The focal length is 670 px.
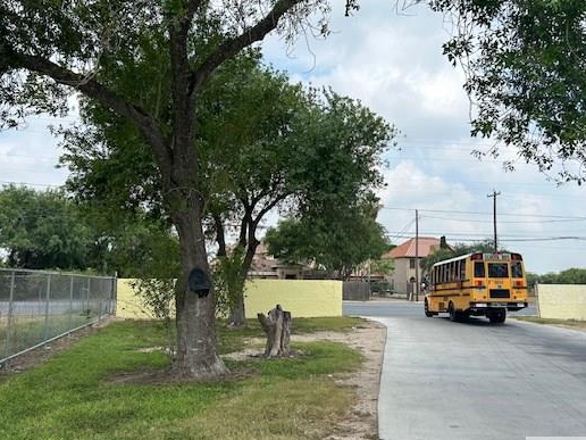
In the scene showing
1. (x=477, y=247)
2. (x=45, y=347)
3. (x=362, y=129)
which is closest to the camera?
(x=45, y=347)

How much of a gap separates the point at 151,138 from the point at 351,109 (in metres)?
11.2

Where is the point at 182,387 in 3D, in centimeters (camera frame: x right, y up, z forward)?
(-160, -242, 962)

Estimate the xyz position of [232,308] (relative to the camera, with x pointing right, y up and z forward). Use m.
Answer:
(-1.17, -1.70, 12.79)

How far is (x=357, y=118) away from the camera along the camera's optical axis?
20617 millimetres

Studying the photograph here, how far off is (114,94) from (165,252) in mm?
2814

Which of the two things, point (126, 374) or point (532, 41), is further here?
point (126, 374)

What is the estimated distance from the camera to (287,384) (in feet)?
32.6

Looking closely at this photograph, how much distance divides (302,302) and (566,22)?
23.9 m

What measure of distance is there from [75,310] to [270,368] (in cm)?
1005

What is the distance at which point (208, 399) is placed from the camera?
344 inches

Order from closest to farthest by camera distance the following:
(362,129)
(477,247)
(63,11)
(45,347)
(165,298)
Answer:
(63,11) < (165,298) < (45,347) < (362,129) < (477,247)

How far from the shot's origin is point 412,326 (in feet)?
76.1

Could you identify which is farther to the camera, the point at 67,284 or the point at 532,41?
the point at 67,284

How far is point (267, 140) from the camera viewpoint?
20.0 meters

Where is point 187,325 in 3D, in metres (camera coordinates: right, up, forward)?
(-1.66, -1.67, 10.51)

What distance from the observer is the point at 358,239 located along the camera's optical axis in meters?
25.2

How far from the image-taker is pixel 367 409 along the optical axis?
27.8 ft

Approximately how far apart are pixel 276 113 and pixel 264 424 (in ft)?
43.4

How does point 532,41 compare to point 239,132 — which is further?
point 239,132

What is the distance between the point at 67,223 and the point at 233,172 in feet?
134

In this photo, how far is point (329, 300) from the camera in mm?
31105

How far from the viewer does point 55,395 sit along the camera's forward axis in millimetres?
9153
